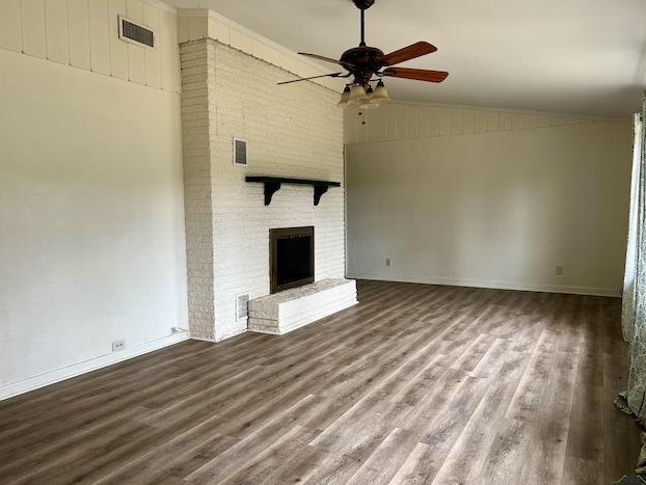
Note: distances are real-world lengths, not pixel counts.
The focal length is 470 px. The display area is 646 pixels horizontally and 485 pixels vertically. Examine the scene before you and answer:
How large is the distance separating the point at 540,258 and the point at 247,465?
604cm

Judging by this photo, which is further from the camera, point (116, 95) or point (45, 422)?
point (116, 95)

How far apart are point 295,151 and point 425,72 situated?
274 cm

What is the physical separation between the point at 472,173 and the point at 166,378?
5.66 metres

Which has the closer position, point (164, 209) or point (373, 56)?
point (373, 56)

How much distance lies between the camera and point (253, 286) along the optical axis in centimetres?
526

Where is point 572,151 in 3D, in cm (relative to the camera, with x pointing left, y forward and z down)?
(-362, 682, -133)

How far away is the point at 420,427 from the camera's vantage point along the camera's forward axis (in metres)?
2.82

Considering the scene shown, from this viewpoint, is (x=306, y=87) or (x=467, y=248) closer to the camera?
(x=306, y=87)

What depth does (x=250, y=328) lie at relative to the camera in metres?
5.12

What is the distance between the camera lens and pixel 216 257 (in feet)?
15.5

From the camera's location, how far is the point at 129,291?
4.22 m

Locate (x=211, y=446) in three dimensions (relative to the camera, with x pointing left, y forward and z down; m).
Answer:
(0.62, 2.62, 1.14)

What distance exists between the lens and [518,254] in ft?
23.8

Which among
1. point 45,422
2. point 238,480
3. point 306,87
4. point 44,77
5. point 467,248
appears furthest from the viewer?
point 467,248

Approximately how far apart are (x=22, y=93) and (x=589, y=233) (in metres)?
6.98

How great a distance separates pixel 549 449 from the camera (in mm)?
2545

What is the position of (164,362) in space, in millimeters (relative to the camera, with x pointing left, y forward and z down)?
(1374, 4071, 1045)

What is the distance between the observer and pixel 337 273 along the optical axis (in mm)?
6913

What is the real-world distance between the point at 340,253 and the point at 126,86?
3822 millimetres

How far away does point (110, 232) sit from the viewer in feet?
13.2

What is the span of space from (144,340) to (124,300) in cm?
45

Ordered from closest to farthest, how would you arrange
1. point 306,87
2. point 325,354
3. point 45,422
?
point 45,422 < point 325,354 < point 306,87
